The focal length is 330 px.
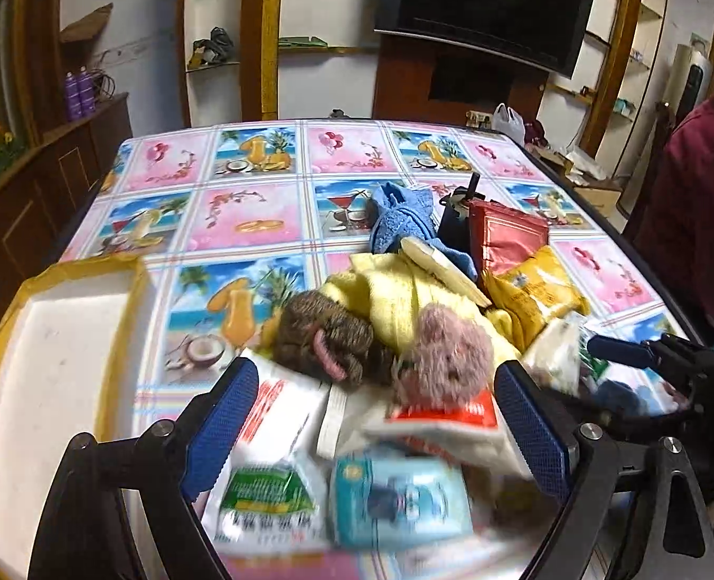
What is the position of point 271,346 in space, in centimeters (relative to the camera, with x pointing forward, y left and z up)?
(23.7, 6.5, -4.2)

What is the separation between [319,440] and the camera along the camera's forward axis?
0.172 m

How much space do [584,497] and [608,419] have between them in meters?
0.110

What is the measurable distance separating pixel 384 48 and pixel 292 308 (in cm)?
155.3

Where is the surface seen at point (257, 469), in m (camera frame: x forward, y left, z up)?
(0.161, 0.058, -0.103)

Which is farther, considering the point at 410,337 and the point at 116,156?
the point at 116,156

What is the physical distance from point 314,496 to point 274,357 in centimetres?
10.5

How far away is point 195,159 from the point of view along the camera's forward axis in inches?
16.42

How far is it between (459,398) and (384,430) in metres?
0.042

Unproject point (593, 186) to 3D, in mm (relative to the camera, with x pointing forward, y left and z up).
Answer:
(1544, -1448, 633)

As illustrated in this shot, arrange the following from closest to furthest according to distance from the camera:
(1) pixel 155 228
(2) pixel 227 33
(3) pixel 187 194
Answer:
(1) pixel 155 228, (3) pixel 187 194, (2) pixel 227 33

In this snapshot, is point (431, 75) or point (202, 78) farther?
point (431, 75)

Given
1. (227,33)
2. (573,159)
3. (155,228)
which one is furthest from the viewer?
(573,159)

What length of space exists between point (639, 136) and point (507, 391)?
2.937 m

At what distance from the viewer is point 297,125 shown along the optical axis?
1.589 feet

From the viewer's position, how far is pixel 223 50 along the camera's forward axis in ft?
3.321

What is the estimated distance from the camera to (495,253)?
23.6 centimetres

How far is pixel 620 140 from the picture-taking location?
1685 millimetres

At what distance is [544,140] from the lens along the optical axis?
1615mm

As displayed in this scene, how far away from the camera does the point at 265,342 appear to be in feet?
0.783

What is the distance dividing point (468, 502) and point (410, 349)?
9.9 centimetres

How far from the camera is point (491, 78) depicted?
1.402 m

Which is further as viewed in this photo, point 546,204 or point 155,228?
point 546,204
